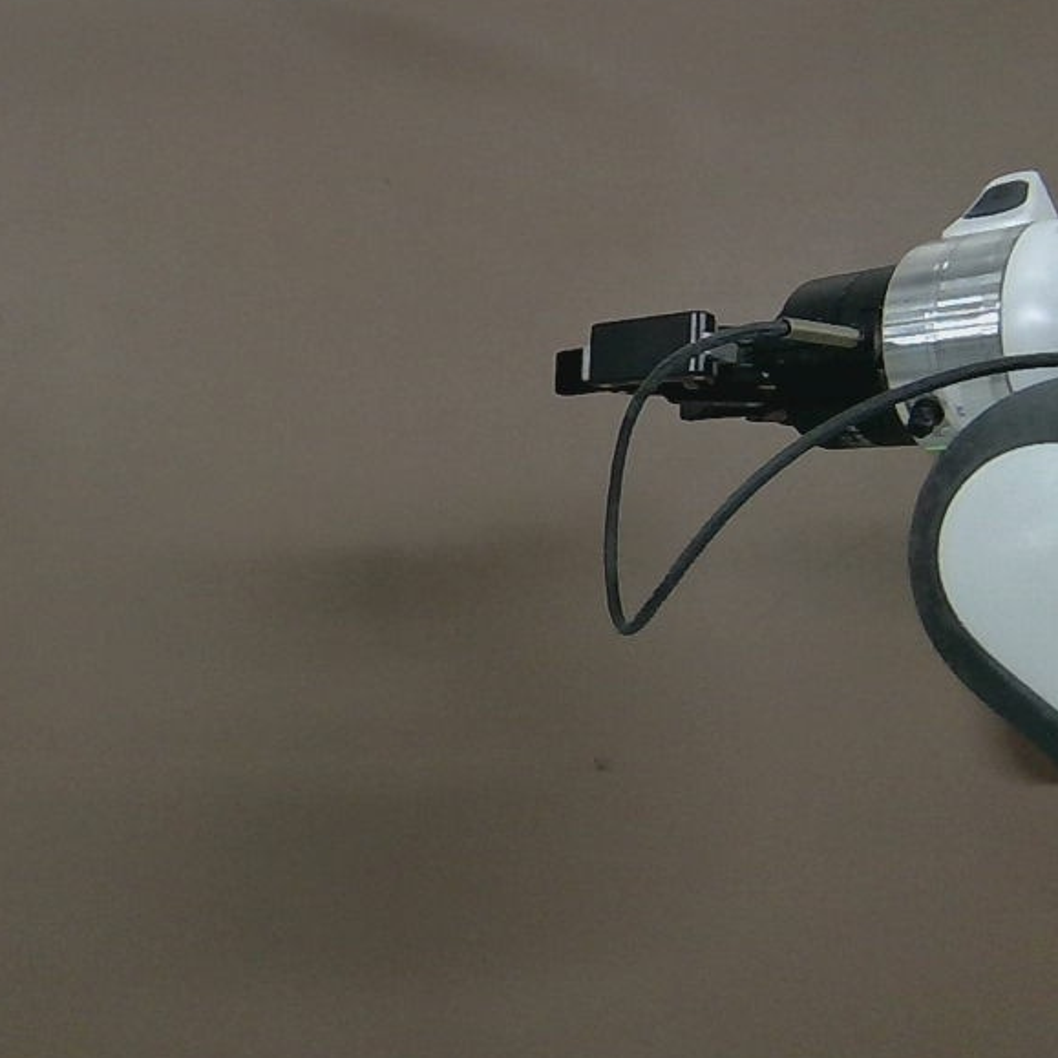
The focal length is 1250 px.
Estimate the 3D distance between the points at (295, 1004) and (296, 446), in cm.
36.9
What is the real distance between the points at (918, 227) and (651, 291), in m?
0.198
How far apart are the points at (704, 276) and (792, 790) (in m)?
0.360
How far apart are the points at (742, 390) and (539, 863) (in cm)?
42.4
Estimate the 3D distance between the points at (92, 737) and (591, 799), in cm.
34.0
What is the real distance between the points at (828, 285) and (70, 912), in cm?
62.8
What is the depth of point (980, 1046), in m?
0.825
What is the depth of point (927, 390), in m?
0.474
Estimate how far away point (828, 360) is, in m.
0.511
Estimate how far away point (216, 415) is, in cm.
88.3
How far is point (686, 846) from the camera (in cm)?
84.6
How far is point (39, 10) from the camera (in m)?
0.921
